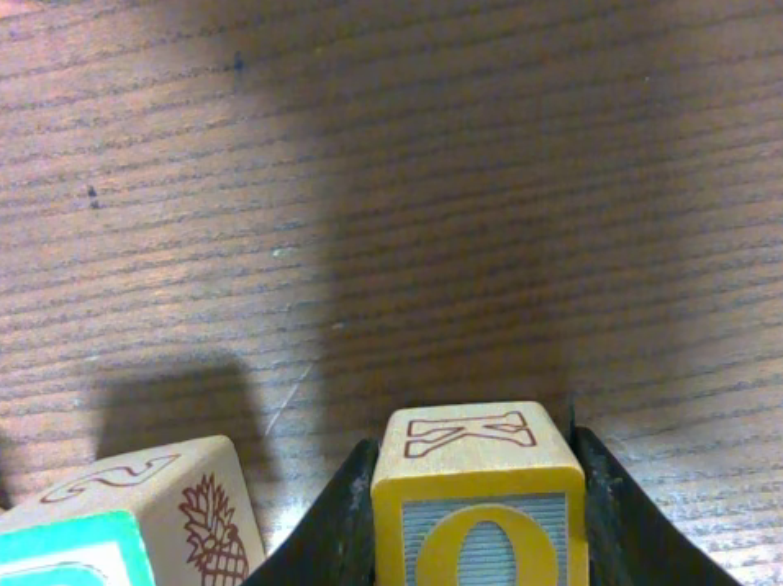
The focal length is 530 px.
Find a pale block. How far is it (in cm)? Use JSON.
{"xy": [144, 522], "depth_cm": 7.8}
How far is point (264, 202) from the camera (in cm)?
10.0
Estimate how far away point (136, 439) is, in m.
0.106
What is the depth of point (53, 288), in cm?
10.3
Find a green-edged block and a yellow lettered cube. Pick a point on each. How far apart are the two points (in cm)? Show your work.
Green-edged block: at (82, 552), depth ≈ 7.6 cm
Yellow lettered cube: at (479, 486), depth ≈ 7.4 cm
Difference in the image plane ≈ 5.8 cm
Depth difference = 7.6 − 7.4 = 0.2 cm
Total distance = √(difference in the image plane² + depth difference²) = √(5.8² + 0.2²) = 5.8 cm
